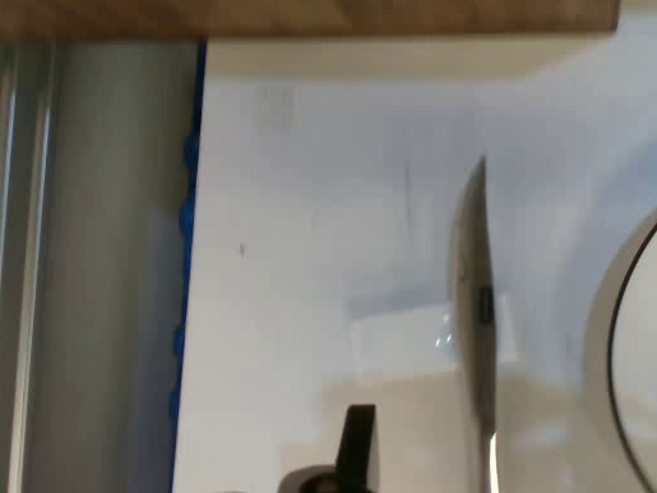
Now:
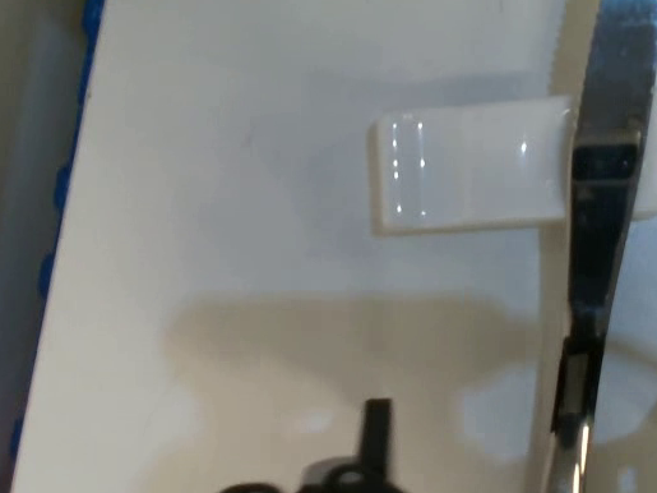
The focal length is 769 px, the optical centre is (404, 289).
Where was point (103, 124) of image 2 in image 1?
[199, 342]
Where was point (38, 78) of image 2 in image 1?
[154, 260]
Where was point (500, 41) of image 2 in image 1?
[416, 268]
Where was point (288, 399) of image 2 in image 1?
hidden
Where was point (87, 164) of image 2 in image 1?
[192, 366]
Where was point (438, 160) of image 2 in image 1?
[384, 346]
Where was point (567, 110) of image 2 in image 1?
[452, 311]
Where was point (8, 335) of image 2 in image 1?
[149, 455]
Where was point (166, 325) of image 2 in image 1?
[246, 456]
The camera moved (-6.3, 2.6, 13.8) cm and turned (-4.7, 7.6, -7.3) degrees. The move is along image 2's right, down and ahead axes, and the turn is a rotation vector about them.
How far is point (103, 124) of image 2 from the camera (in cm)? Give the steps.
Match in image 1: (199, 342)
Lens distortion: small
With the camera's turn undone = (199, 342) rotated by (4.7, -7.6, 7.3) degrees = (84, 246)
Parallax in y = 246 − 124 = 122 px
Pixels from centre = 246 − 289 = -43 px
Depth = (focal length × move down − pixels from centre × move ahead) / parallax = (769 × 2.6 − (-43) × 13.8) / 122 = (1999.4 − (-593.4)) / 122 = 2592.8 / 122 = 21.3 cm
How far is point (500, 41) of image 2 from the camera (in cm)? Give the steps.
Match in image 1: (416, 268)
Lens distortion: small
With the camera's turn undone = (416, 268) rotated by (4.7, -7.6, 7.3) degrees = (320, 199)
Parallax in x = 320 − 500 = -180 px
Pixels from centre = 320 − 404 = -84 px
Depth = (focal length × move right − pixels from centre × move ahead) / parallax = (769 × (-6.3) − (-84) × 13.8) / (-180) = (-4844.7 − (-1159.2)) / (-180) = -3685.5 / (-180) = 20.5 cm
